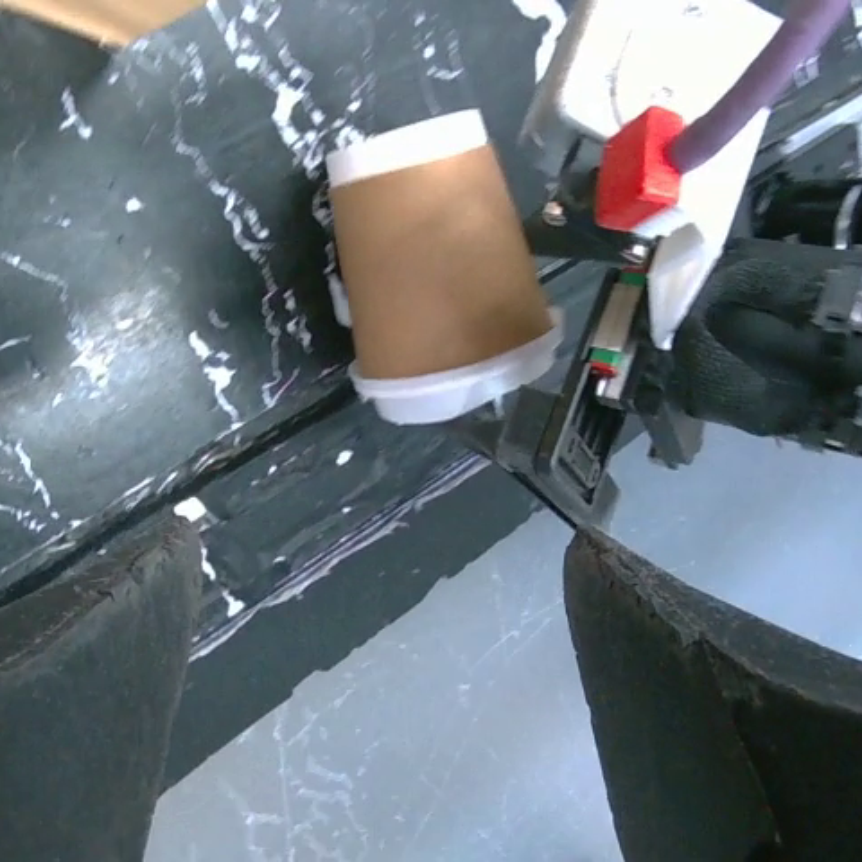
Prompt: Fingertips to the cup located at (446, 306): how far?
Response: 14.9 cm

Prompt: Please report the distance between the fingertips and the white lid located at (424, 399).
Response: 14.6 cm

